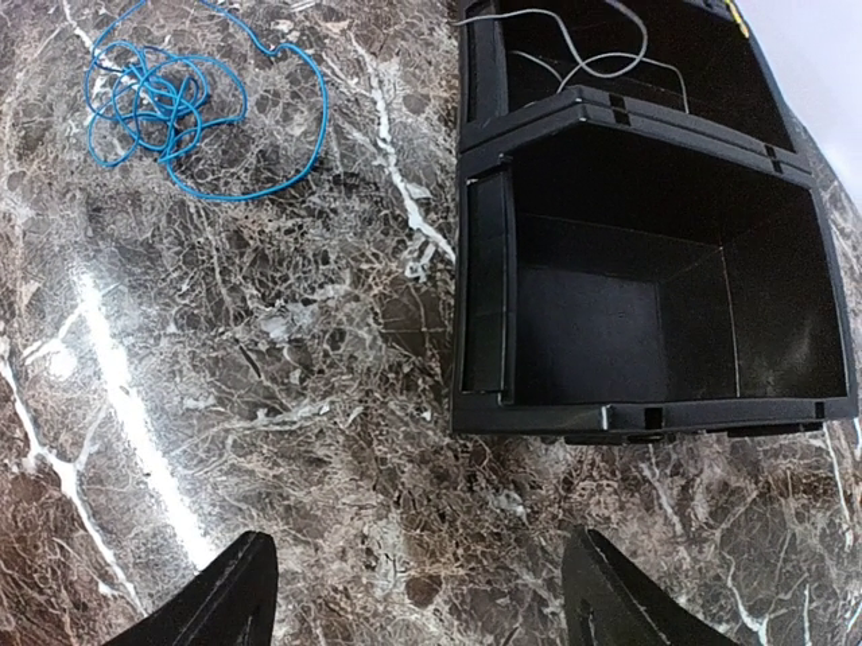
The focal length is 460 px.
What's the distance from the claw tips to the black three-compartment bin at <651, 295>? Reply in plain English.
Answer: The gap from the gripper tips to the black three-compartment bin at <651, 295> is around 18.9 cm.
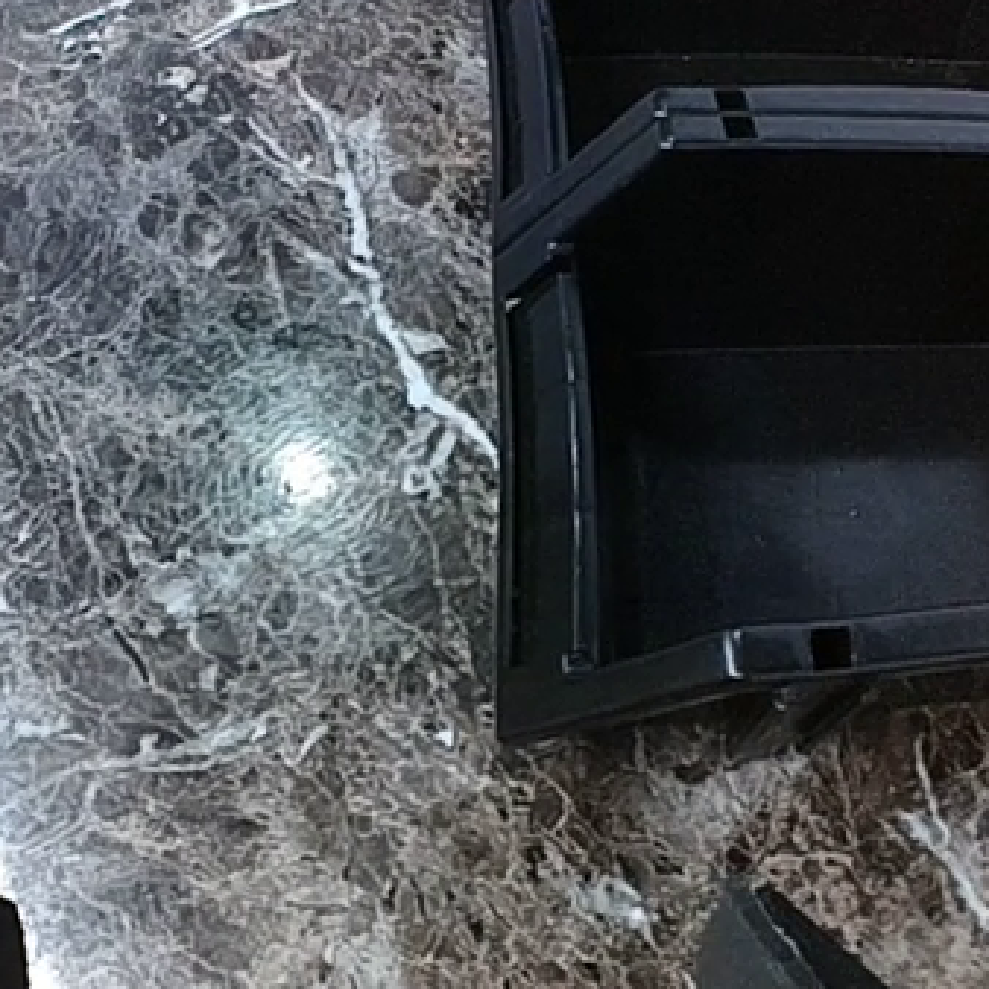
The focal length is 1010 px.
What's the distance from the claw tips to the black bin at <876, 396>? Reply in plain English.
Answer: The gap from the gripper tips to the black bin at <876, 396> is around 21.3 cm.
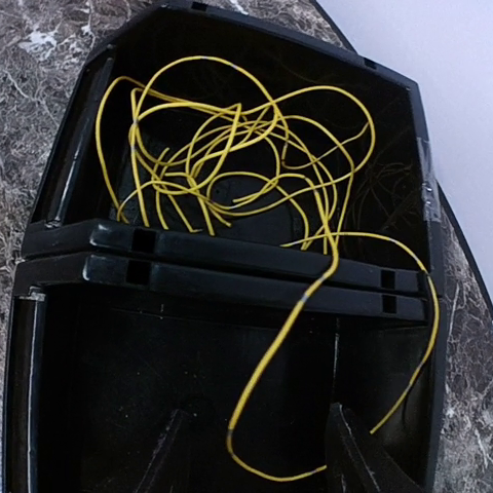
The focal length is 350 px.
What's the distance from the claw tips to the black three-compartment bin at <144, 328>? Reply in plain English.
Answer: The gap from the gripper tips to the black three-compartment bin at <144, 328> is around 9.2 cm.
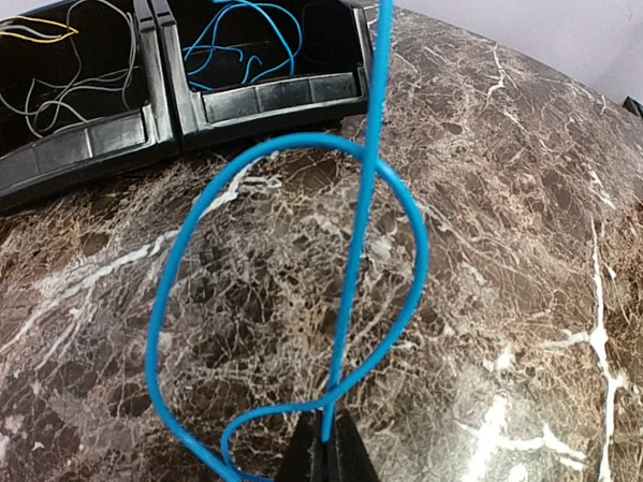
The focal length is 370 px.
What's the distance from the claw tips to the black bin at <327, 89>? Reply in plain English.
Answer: The gap from the gripper tips to the black bin at <327, 89> is around 17.1 cm.
